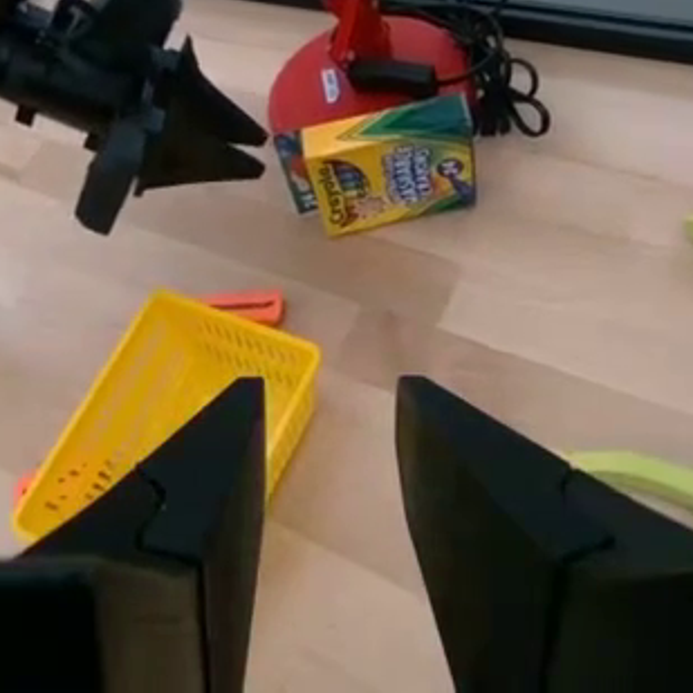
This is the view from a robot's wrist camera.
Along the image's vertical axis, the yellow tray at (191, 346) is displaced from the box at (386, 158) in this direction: down.
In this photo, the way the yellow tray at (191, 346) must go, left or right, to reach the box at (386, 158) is right.
